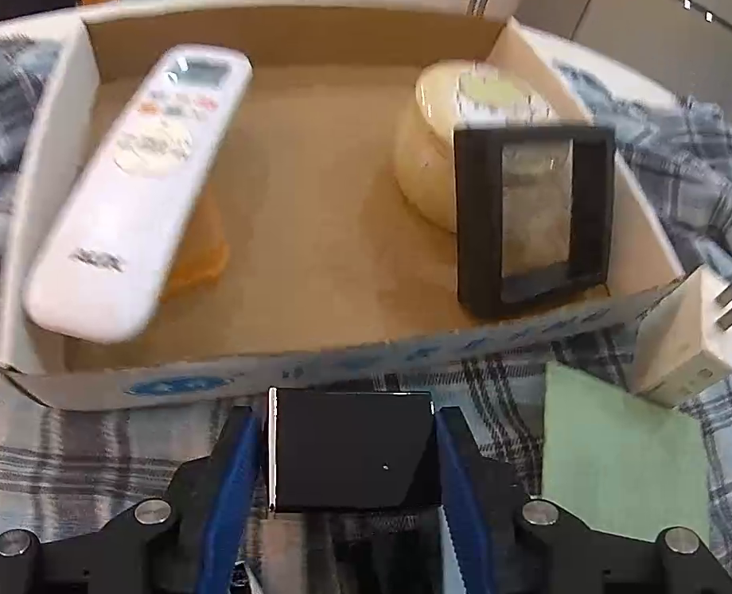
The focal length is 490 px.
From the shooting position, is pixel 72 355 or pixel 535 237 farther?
pixel 535 237

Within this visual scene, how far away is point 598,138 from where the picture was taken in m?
0.17

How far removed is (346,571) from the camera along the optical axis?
0.425 ft

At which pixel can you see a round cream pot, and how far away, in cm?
[427, 153], 18.4 cm

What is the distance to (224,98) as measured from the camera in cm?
17.4

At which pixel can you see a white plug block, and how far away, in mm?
[684,344], 157 mm

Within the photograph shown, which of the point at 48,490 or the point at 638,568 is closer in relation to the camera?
the point at 638,568

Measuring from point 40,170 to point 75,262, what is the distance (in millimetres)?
48

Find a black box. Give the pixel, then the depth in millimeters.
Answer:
(352,459), 109 millimeters

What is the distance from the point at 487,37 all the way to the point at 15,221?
0.850ft

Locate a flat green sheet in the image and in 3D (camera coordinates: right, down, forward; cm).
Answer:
(624, 459), at (9.2, 5.8, 15.0)

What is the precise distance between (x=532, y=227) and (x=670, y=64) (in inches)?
46.76

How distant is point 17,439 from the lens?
4.98 inches

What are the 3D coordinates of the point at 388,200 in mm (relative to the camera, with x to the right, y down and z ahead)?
(10, -41, 206)

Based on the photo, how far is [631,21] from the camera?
88.5cm

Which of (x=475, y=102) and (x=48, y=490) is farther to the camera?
(x=475, y=102)

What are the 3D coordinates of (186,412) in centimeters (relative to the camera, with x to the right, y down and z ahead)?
(-5.5, 3.6, 14.1)

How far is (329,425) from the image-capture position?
0.11m

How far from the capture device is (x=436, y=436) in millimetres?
114

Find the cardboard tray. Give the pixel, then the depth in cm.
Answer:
(313, 372), 14.0 cm

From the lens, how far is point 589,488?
0.457 feet

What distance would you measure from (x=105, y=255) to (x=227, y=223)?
6.4 cm

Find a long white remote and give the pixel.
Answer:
(143,189)
